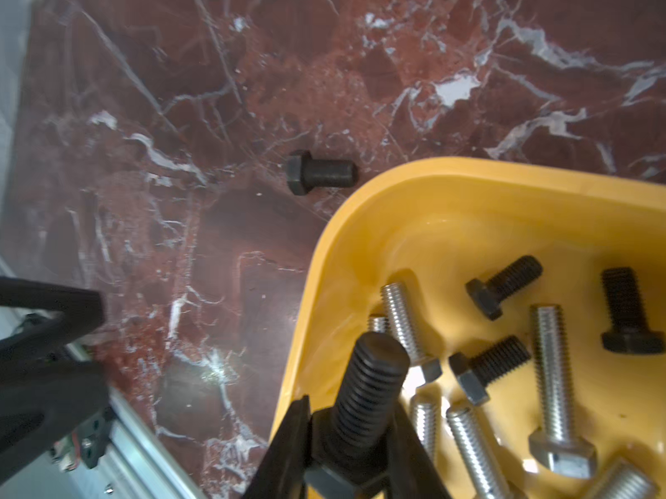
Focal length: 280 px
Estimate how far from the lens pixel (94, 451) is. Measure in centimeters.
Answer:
30.1 cm
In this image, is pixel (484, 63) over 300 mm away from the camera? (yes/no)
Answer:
no
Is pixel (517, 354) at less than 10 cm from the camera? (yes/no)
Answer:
no
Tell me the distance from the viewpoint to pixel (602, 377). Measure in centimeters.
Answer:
12.2 cm
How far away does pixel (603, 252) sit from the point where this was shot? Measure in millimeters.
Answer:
118 mm
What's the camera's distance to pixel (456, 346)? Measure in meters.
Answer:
0.149 m
